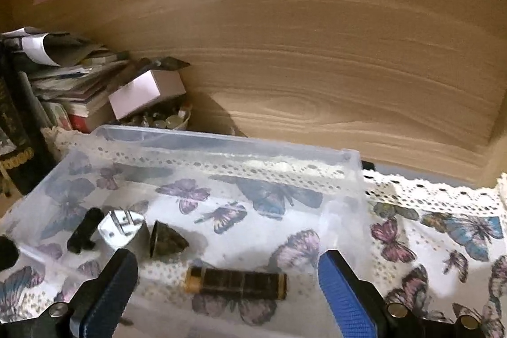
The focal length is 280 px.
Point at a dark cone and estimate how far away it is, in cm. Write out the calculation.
Location: (167, 241)
Edges: (150, 237), (183, 250)
Apparent span = sqrt((183 - 150)**2 + (250 - 237)**2) = 35 px
Real span ~ 3.0 cm
Distance = focal length * real span / apparent span = 280 * 3.0 / 35 = 24.0 cm
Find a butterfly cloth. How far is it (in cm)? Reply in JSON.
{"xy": [457, 228], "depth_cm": 21.9}
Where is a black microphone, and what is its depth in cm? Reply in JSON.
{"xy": [84, 230], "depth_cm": 23.1}
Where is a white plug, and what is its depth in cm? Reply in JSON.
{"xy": [122, 230], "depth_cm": 21.2}
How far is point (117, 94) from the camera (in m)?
0.302
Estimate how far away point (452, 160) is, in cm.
28.5
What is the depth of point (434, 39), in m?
0.208
